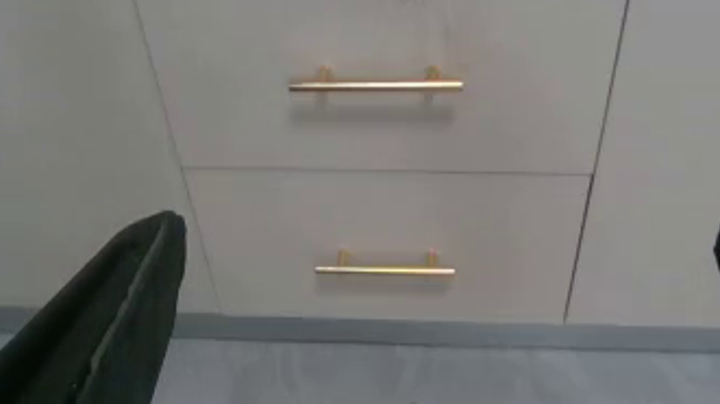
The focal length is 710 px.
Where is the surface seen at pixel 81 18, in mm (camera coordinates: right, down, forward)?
(-245, -162, 655)

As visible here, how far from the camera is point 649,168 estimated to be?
2.331ft

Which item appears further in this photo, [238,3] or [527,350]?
[527,350]

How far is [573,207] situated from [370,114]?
241mm

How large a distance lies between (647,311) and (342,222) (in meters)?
0.40

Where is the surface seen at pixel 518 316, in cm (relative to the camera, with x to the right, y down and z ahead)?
(19.9, 14.3, 87.2)

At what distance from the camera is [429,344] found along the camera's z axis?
94.3 centimetres

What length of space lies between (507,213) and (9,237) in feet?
1.93

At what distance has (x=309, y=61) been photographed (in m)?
0.66

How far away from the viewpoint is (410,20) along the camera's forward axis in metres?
0.63

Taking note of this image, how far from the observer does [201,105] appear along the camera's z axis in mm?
705

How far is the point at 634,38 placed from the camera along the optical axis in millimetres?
620

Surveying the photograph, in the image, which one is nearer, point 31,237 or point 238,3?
point 238,3

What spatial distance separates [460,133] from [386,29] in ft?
0.43

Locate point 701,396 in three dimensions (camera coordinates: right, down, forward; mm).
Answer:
(423, 241, 839)

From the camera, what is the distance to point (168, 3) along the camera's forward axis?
636 millimetres

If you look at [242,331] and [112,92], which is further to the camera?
[242,331]

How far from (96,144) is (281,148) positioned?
19.2cm

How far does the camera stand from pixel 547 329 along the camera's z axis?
0.91 meters

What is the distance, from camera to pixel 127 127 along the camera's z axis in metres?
0.73

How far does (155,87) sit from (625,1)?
434 mm
